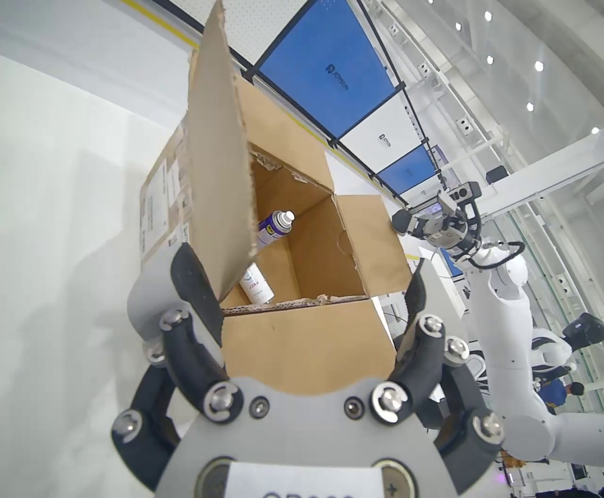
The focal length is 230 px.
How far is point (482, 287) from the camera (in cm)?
44.8
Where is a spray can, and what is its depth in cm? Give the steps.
Location: (275, 227)
Opposite edges: (267, 217), (279, 238)
Size in pixels = sqrt((279 - 267)^2 + (238 - 217)^2) = 24 px
True size ≈ 4.1 cm
Distance = focal length * true size / size in pixels = 230 * 4.1 / 24 = 39.3 cm
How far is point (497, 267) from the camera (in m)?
0.428
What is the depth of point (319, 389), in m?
0.213
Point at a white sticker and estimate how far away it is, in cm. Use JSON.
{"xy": [248, 479], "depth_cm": 4.6}
